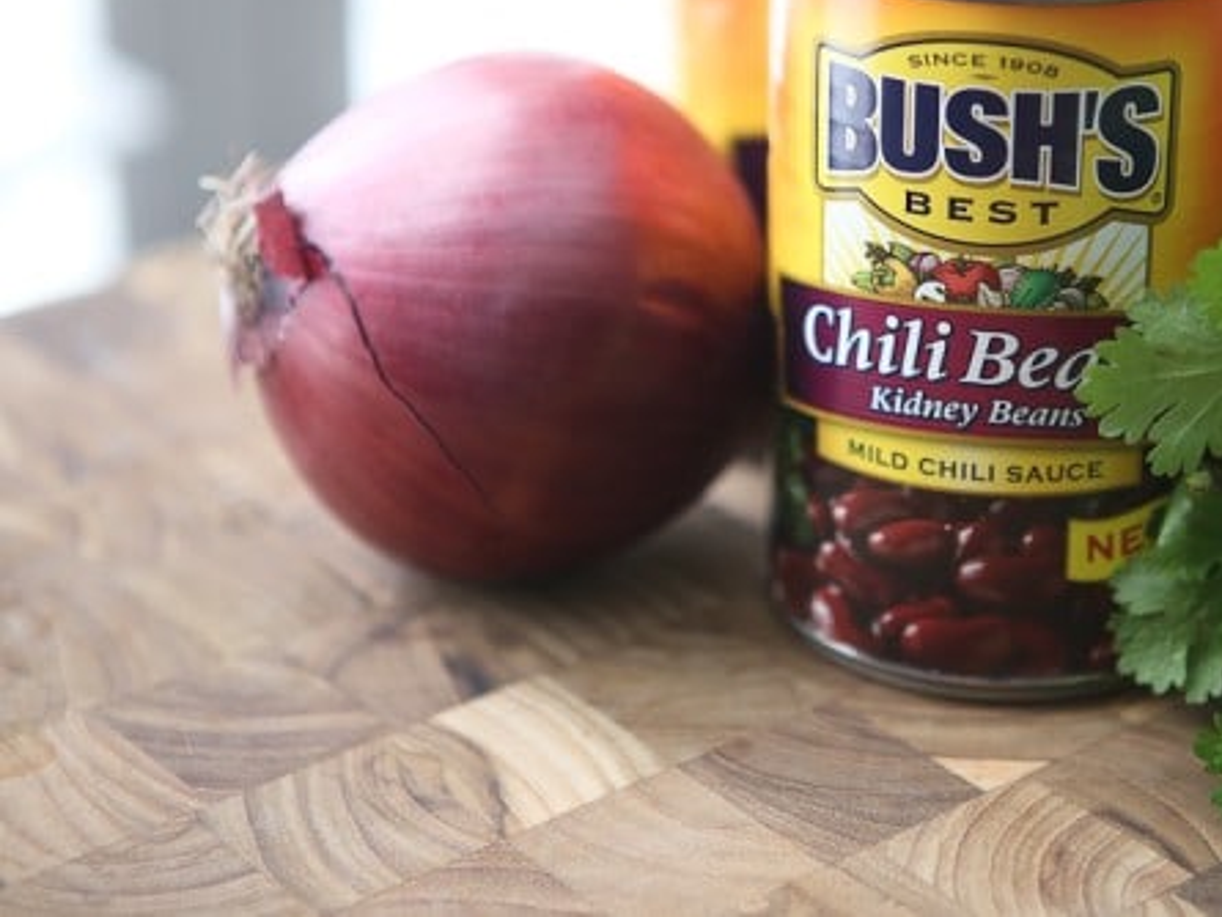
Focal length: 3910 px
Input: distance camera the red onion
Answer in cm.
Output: 57.3 centimetres
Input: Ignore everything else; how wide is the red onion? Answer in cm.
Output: 7.8 centimetres
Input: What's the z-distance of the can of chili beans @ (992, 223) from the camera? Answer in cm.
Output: 55.1 centimetres
